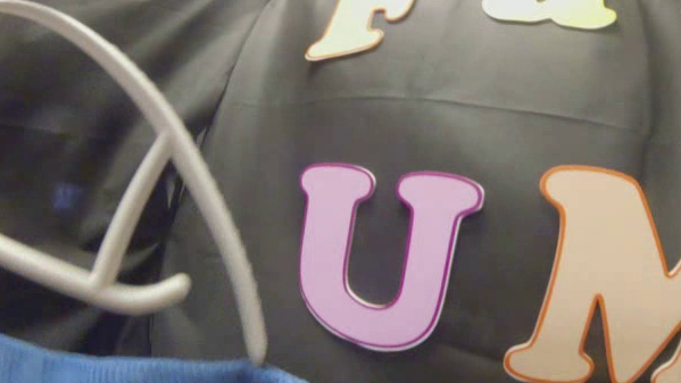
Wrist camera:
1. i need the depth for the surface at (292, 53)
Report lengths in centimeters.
76.5 cm
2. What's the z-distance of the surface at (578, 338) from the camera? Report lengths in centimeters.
31.8 cm
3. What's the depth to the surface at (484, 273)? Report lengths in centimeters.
40.3 cm
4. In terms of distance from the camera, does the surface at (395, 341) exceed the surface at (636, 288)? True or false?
true
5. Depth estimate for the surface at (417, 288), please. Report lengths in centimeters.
43.5 cm
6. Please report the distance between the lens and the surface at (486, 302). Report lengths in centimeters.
39.1 cm
